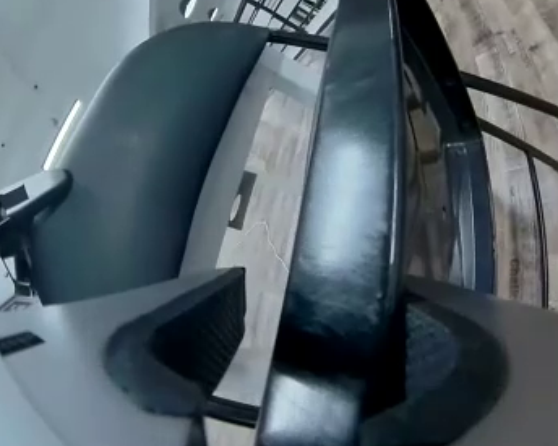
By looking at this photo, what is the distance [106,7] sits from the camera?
7.521ft

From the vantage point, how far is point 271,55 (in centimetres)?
35.5

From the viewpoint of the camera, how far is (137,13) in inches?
95.32

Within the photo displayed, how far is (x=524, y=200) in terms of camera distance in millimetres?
488

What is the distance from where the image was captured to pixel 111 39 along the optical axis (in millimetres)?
3002

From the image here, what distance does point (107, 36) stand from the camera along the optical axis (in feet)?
9.592

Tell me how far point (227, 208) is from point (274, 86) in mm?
232

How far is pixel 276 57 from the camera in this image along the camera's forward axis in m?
0.361

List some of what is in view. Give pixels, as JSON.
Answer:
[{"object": "padded seat", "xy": [153, 156]}]

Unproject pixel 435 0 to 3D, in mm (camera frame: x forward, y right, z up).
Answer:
(773, 833, 1111)

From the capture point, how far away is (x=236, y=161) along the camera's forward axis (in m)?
0.343

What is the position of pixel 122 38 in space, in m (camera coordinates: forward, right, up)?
(2.962, -2.764, 2.881)
